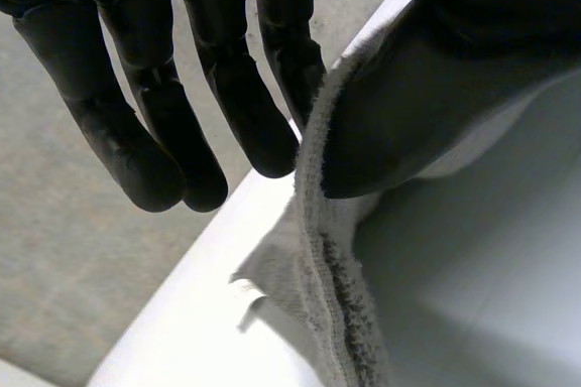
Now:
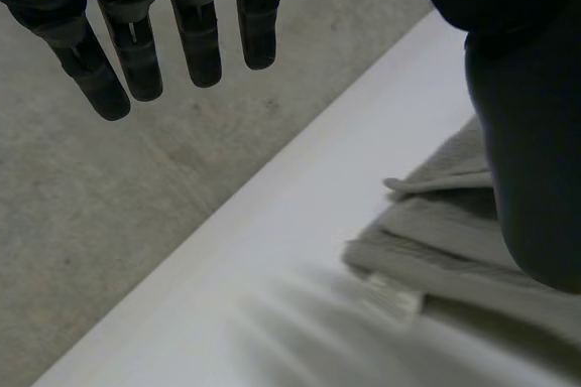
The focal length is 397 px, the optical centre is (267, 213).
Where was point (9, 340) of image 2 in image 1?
[128, 260]
